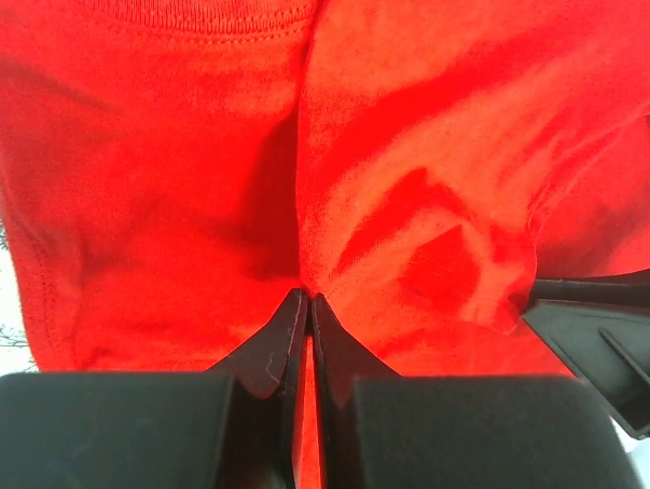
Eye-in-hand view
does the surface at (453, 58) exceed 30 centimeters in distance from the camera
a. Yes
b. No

b. No

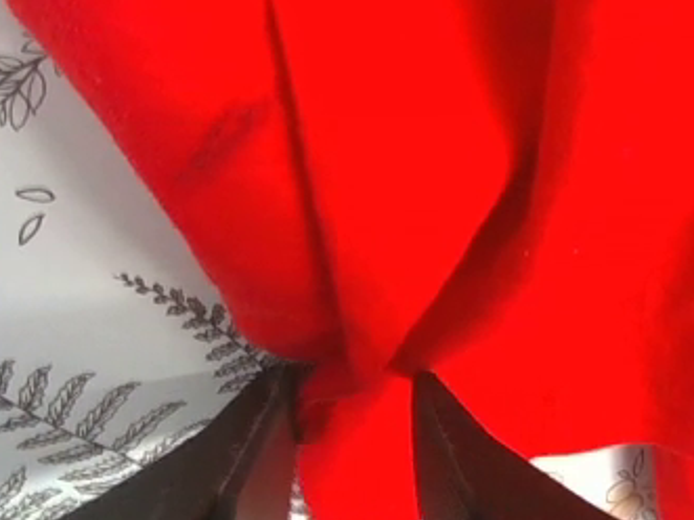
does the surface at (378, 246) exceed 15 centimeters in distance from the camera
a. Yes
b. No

b. No

